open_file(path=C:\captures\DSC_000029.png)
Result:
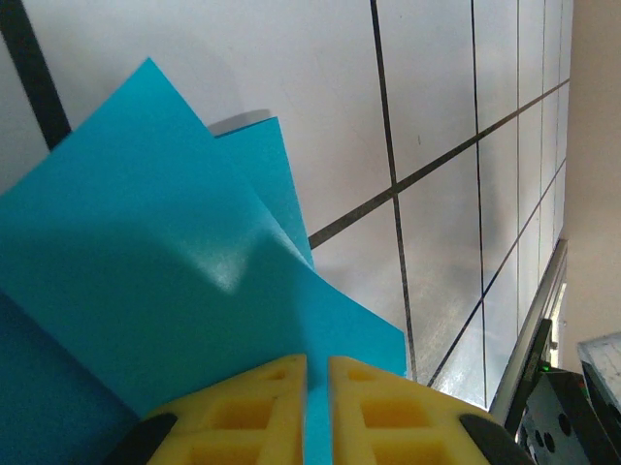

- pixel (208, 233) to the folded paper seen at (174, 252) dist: 0.007 m.
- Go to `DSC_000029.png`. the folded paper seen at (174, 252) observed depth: 0.067 m.
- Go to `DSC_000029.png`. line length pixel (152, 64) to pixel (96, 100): 0.012 m.
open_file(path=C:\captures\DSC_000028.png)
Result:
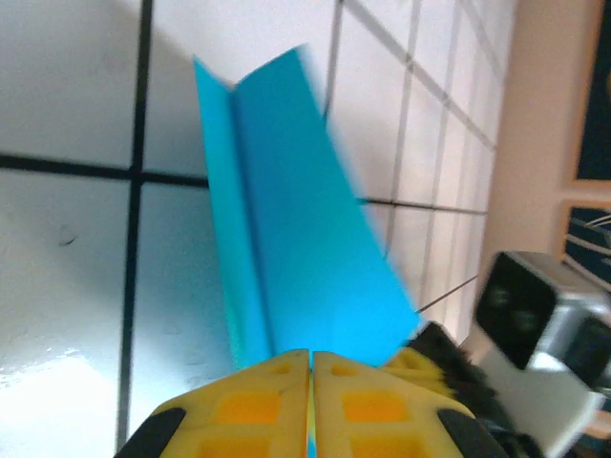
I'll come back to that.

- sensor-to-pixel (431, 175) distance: 0.341 m.
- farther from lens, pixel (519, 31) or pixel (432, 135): Pixel (519, 31).
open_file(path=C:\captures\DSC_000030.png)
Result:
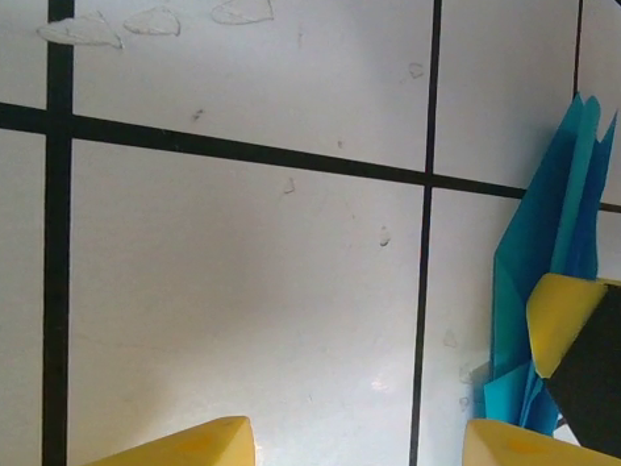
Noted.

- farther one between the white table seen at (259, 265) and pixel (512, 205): Pixel (512, 205).
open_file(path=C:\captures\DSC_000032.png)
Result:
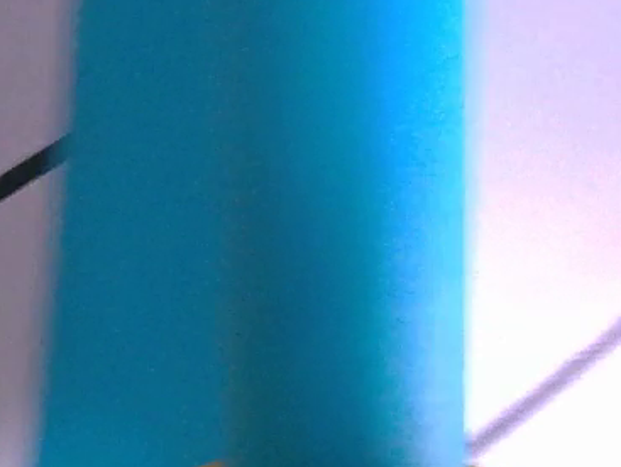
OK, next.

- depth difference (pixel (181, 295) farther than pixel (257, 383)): 0.066 m.
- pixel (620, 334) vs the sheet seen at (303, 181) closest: The sheet seen at (303, 181).
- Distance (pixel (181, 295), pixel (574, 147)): 0.094 m.
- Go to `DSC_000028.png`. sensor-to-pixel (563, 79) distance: 0.590 m.
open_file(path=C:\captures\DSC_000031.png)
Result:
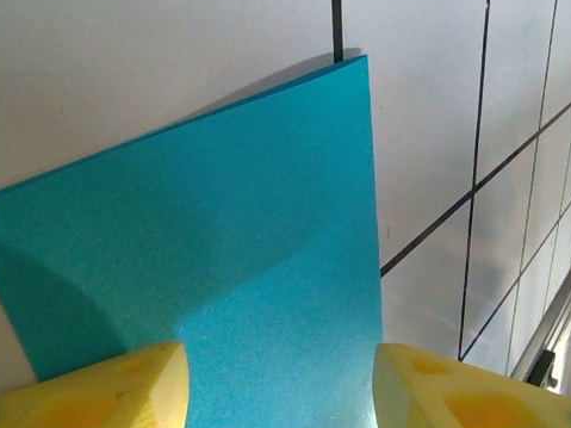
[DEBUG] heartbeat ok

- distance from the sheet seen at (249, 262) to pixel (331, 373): 0.059 m.
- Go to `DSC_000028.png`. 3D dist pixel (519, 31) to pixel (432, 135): 0.450 m.
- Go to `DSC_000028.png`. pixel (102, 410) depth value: 0.111 m.
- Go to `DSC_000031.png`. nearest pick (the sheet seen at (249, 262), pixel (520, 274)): The sheet seen at (249, 262).
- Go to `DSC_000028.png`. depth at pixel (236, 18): 0.133 m.
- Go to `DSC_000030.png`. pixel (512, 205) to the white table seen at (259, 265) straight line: 0.113 m.
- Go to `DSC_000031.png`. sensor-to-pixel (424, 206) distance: 0.177 m.
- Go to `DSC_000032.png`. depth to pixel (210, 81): 0.125 m.
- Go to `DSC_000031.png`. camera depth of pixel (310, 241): 0.122 m.
